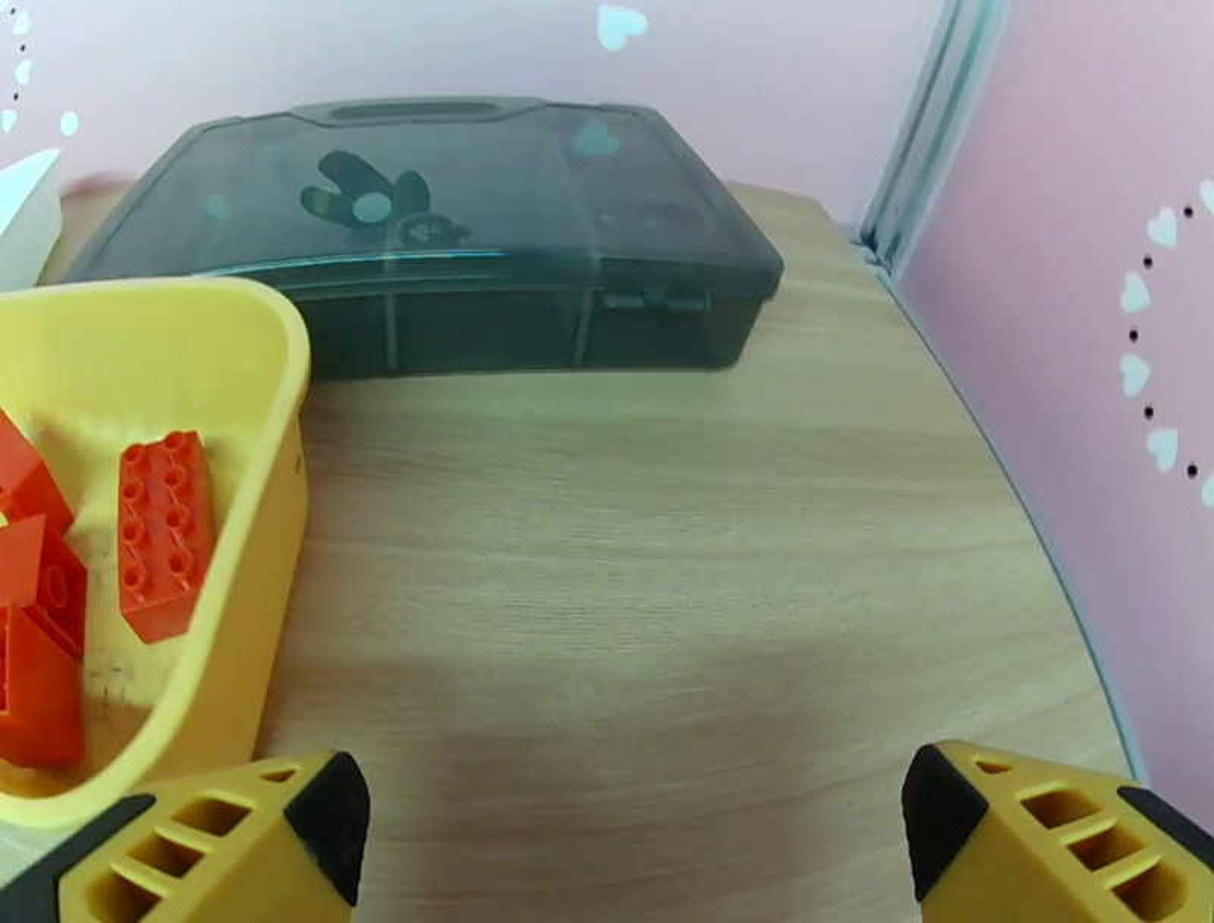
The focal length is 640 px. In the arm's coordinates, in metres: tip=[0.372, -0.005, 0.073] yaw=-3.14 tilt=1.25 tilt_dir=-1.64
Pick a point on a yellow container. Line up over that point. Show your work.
Yellow container: pixel (111, 366)
Spot straight below the gripper: (584, 858)
Offset right in the image: about -0.184 m
Offset up in the image: about 0.116 m
Image right, in the arm's axes = (cos(yaw), sin(yaw)) = (cos(-3.14), sin(-3.14)) = (-1.000, -0.002)
Image up, in the arm's axes = (-sin(yaw), cos(yaw)) = (0.002, -1.000)
Move = offset right * image right + offset up * image up = -0.184 * (-1.000, -0.002) + 0.116 * (0.002, -1.000) = (0.184, -0.116) m
Target = tip + move = (0.372, -0.005) + (0.184, -0.116) = (0.556, -0.121) m
Length of the move = sqrt(0.184^2 + (-0.116)^2) = 0.218 m
Already lined up (within 0.02 m)? 0.218 >= 0.02, so no
